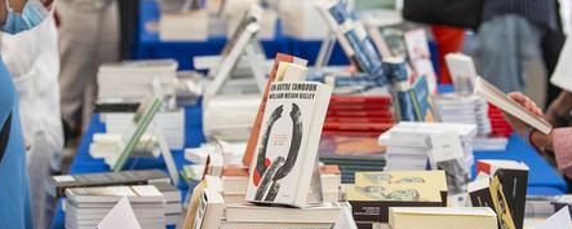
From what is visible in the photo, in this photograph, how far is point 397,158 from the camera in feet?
11.2

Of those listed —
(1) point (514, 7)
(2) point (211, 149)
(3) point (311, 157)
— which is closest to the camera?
(3) point (311, 157)

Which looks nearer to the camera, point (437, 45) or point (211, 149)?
point (211, 149)

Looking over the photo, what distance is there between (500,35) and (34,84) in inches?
91.5

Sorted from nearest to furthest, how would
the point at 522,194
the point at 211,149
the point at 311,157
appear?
the point at 311,157, the point at 522,194, the point at 211,149

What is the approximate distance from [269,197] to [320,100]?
0.20 m

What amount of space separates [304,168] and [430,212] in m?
0.25

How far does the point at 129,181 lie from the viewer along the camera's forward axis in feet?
11.0

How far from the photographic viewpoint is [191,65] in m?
5.99

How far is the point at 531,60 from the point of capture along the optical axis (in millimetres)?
5892

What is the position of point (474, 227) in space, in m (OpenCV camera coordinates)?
(0.35, 0.21, 2.43)

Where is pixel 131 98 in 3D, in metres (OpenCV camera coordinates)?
(-0.55, -0.06, 4.65)

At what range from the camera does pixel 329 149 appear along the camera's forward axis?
11.9ft

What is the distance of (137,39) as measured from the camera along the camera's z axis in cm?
674

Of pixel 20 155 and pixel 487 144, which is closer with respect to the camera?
pixel 20 155

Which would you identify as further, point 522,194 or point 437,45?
point 437,45

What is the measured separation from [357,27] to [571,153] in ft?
3.67

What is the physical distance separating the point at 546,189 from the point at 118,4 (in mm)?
3572

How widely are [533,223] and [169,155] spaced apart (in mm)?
1040

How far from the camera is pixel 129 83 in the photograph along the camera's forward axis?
186 inches

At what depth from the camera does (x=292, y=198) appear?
2.41 meters

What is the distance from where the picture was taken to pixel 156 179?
3.39 meters

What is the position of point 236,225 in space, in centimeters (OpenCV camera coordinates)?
(-9, 21, 246)
